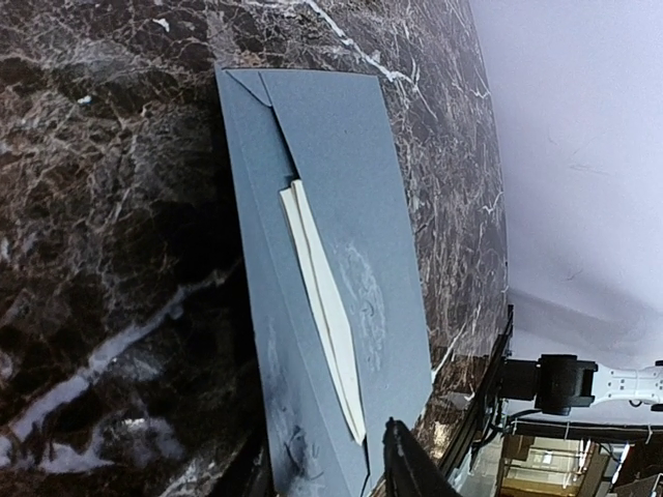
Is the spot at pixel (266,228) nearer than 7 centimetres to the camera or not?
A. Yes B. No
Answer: B. No
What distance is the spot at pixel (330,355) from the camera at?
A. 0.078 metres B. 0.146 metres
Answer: B. 0.146 metres
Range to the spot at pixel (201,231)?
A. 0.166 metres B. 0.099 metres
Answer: B. 0.099 metres
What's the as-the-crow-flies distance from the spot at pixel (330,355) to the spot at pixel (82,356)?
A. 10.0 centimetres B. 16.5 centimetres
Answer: A. 10.0 centimetres
